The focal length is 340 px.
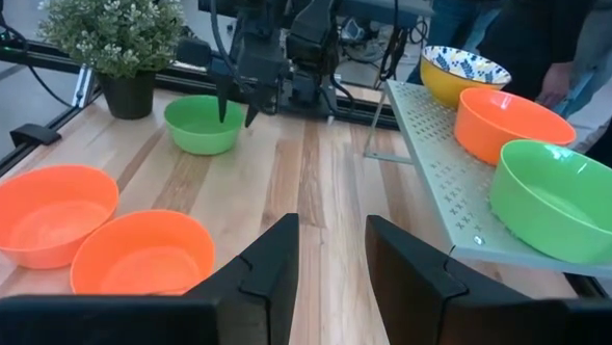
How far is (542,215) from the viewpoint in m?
0.25

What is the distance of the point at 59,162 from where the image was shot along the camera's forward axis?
43.8 cm

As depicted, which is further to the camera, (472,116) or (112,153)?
(112,153)

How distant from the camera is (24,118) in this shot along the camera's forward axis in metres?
1.74

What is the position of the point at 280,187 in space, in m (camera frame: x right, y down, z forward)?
(-0.037, 0.021, 0.480)

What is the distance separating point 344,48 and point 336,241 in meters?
3.32

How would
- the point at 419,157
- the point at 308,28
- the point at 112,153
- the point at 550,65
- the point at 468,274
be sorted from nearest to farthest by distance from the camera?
the point at 468,274
the point at 419,157
the point at 112,153
the point at 308,28
the point at 550,65

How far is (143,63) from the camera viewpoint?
1.523ft

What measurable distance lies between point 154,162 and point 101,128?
12.1cm

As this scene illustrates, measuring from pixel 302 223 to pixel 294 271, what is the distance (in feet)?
1.14

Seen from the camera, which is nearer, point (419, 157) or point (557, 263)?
point (557, 263)

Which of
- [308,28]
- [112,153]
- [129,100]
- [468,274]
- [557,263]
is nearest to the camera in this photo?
[468,274]

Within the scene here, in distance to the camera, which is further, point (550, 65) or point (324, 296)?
point (550, 65)

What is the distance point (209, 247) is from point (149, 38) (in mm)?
306

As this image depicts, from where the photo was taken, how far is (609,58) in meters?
1.99

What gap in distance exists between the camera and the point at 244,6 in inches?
15.01

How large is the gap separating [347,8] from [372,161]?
0.72 m

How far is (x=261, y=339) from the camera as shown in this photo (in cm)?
5.4

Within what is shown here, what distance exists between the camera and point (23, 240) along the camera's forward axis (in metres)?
0.34

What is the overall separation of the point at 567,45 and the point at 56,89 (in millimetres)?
1367

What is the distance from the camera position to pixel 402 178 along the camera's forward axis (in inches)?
21.66

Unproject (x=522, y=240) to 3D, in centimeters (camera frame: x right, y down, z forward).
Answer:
(17.4, 5.5, 27.2)

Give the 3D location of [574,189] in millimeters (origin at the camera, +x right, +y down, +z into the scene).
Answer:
(248, 16, 313)
